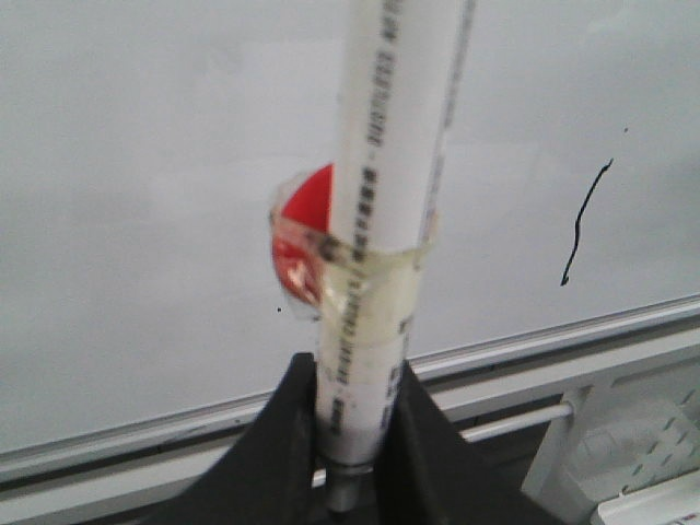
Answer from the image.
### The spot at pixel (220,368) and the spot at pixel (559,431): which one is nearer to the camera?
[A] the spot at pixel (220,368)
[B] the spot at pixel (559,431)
[A]

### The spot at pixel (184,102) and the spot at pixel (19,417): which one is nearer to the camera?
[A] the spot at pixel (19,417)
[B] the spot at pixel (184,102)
[B]

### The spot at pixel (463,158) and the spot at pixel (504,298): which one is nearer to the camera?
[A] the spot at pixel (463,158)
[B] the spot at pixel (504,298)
[A]

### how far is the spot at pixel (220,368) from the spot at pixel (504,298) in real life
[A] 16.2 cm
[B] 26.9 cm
[A]

